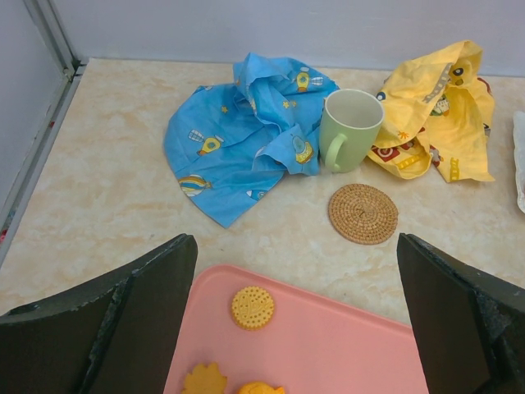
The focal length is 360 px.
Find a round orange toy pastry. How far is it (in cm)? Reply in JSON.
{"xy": [252, 303], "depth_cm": 39.3}
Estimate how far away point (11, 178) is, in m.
0.52
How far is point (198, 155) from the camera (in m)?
0.50
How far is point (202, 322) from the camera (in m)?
0.38
